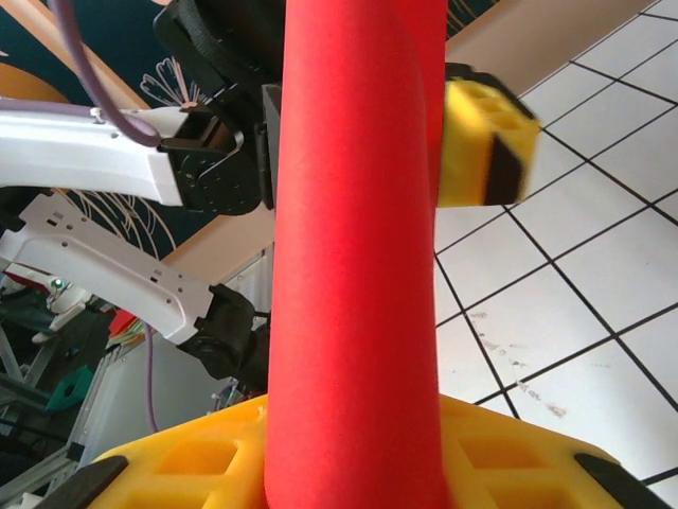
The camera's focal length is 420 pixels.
So how far away from us is the spot at (73, 251) in this picture (cm)? No need to be exact. Tell me briefly.
=> Somewhere near 39 cm.
the depth at the spot at (675, 117) (cm)? No need to be exact. Tell me briefly.
=> Roughly 43 cm.
How much distance lies between the spot at (489, 57) and the spot at (73, 251), point to point (cm)? No need to be exact. Answer in a sentence.
=> I get 63 cm.
How far from the camera would you say the spot at (489, 57) is (cm)? No need to be exact. Tell me briefly.
=> Around 64 cm.
checking depth order, the spot at (479, 31) or the spot at (616, 371) nearer the camera? Tell me briefly.
=> Should be the spot at (616, 371).
Figure out whether the spot at (286, 171) or the spot at (207, 232) is nearer the camera. Answer in a sentence.
=> The spot at (286, 171) is in front.
